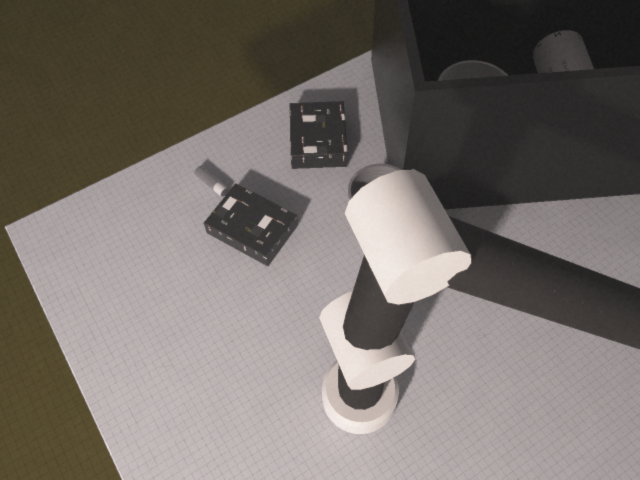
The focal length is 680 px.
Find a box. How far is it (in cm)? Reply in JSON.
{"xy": [251, 224], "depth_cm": 80.6}
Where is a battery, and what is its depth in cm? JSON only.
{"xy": [211, 181], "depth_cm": 85.2}
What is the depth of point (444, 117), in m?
0.688
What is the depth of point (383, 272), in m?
0.419
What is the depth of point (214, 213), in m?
0.814
